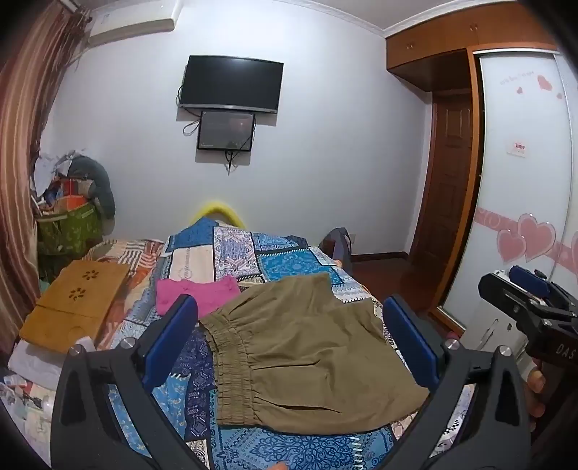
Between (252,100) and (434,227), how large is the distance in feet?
6.919

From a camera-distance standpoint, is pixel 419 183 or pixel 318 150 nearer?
pixel 318 150

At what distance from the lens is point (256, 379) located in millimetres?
285

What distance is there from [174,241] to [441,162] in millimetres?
2450

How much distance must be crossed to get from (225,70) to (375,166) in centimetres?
157.7

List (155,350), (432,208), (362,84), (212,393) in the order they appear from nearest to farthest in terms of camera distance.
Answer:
(155,350), (212,393), (362,84), (432,208)

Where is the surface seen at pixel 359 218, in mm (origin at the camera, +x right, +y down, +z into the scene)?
(676, -144, 2093)

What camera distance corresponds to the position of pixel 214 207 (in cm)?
160.6

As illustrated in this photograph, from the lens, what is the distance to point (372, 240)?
225.2 centimetres

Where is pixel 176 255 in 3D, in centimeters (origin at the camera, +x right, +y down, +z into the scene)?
(-44.3, 8.9, 78.2)

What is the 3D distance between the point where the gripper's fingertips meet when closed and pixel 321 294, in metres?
0.472

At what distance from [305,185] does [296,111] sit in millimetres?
622

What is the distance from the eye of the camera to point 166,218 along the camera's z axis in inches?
60.13

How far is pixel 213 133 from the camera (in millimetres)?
1386

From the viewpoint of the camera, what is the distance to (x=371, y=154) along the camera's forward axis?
6.257 ft

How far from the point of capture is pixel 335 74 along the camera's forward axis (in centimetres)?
155.1

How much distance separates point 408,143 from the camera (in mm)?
2010

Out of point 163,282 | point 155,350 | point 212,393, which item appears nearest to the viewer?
point 155,350

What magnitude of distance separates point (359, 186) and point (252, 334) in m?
1.847

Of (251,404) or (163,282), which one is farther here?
(163,282)

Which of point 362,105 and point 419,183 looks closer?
point 362,105

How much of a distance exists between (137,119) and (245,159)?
938mm

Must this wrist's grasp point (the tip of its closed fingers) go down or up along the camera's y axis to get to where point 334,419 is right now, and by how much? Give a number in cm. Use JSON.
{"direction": "down", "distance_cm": 22.2}

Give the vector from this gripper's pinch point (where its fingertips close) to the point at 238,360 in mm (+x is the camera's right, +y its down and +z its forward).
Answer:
(-86, 180, 192)

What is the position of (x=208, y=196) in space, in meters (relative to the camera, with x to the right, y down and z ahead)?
(-0.622, -0.274, 1.593)

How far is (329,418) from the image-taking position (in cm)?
22.2

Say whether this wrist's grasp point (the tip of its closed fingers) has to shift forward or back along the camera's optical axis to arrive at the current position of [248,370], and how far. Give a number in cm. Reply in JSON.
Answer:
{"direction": "forward", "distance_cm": 17.1}
